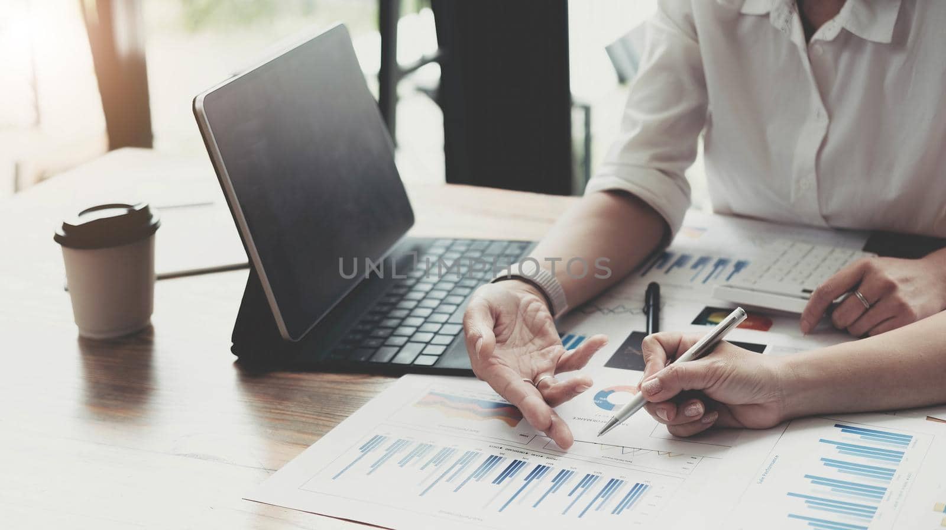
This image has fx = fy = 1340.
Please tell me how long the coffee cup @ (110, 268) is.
~10.8 centimetres
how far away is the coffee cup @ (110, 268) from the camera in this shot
~108.4 centimetres
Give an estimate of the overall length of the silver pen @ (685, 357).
~13.2 centimetres
